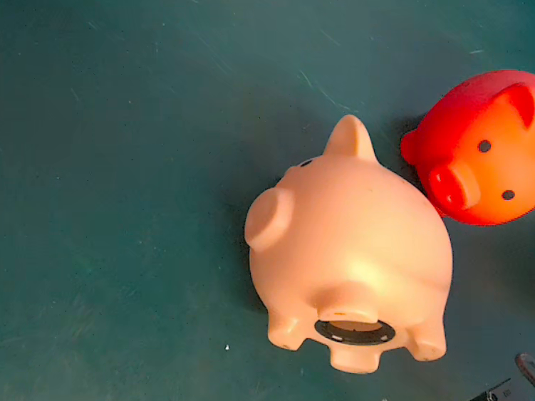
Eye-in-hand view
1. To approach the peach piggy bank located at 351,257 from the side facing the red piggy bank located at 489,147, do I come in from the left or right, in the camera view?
Right.
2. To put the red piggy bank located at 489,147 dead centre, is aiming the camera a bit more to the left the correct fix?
No.
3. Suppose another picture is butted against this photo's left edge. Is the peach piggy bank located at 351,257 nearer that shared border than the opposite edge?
No.
